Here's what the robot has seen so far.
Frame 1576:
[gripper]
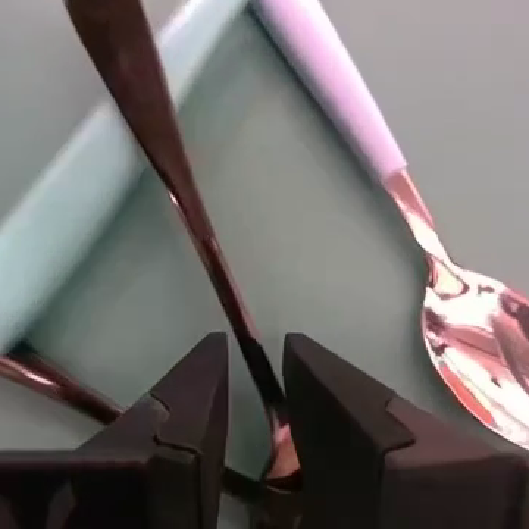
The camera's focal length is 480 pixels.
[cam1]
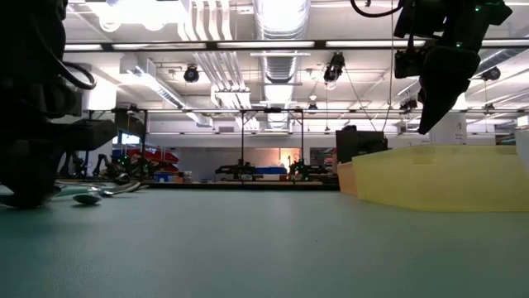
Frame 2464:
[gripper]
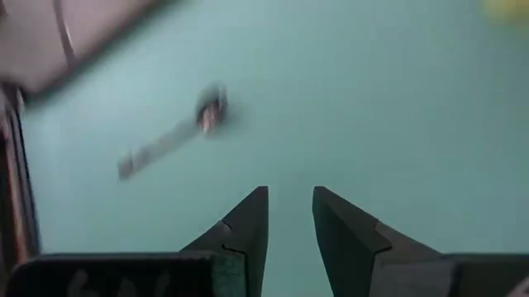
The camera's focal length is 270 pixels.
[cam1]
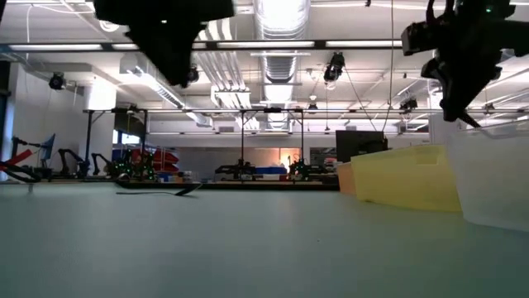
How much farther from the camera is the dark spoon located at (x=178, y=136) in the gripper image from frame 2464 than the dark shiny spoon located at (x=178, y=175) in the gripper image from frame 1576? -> 221mm.
